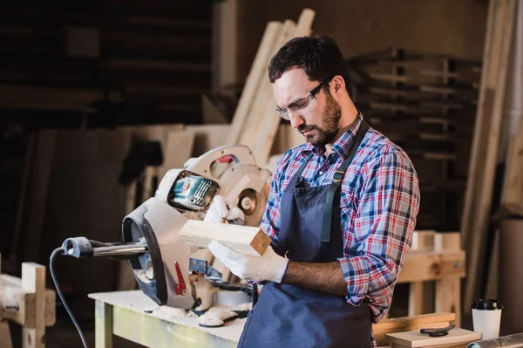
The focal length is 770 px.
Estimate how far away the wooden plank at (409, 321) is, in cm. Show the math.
Edges: (374, 328), (455, 317)
Physical size ≈ 26.6 cm
Size in the image = √((455 - 374)² + (328 - 317)²) = 82 px
Depth = focal length × physical size / size in the image = 770 × 26.6 / 82 = 249.8 cm
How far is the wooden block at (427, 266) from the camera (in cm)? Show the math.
Edges: (402, 267), (465, 266)
Physical size ≈ 33.1 cm
Size in the image = √((465 - 402)² + (267 - 266)²) = 63 px
Depth = focal length × physical size / size in the image = 770 × 33.1 / 63 = 404.6 cm
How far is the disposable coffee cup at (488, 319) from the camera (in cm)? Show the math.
Edges: (486, 299), (486, 339)
Physical size ≈ 12.5 cm
Size in the image = 339 - 299 = 40 px
Depth = focal length × physical size / size in the image = 770 × 12.5 / 40 = 240.6 cm
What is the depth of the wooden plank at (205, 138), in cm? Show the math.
Edges: (186, 129), (229, 129)
Physical size ≈ 35.1 cm
Size in the image = 229 - 186 = 43 px
Depth = focal length × physical size / size in the image = 770 × 35.1 / 43 = 628.5 cm
